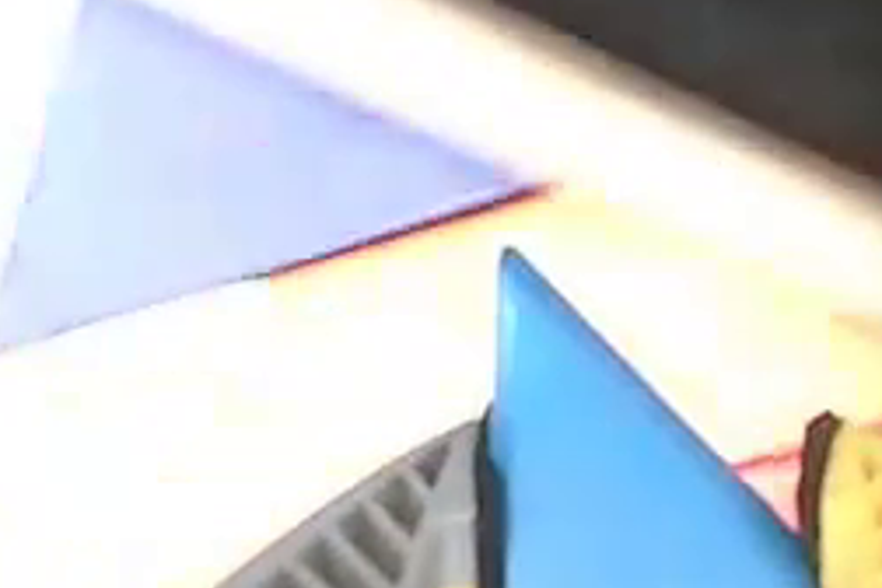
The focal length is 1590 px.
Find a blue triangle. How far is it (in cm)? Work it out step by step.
Position in the image: (649, 572)
Edges: (504, 549), (798, 552)
Size in the image = sqrt((798 - 504)**2 + (552 - 549)**2) = 294 px
Actual size ~ 2.3 cm
Distance = focal length * actual size / size in the image = 1590 * 2.3 / 294 = 12.4 cm
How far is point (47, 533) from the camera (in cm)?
17.9
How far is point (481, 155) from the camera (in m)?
0.16
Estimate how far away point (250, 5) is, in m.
0.15
